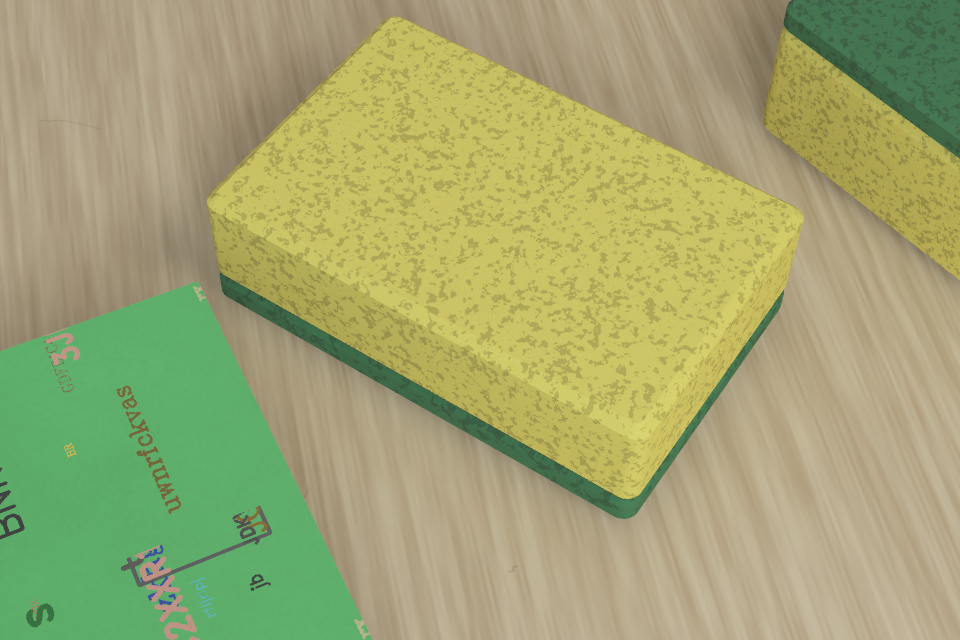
How far off is point x=699, y=418 from whoever took this picture?
Answer: 31.1 centimeters
please estimate depth for point x=806, y=81
Answer: 33.8 centimeters
Where along the depth axis is the sponge near x=506, y=259, counting from the camera?
Answer: 30.0 centimeters
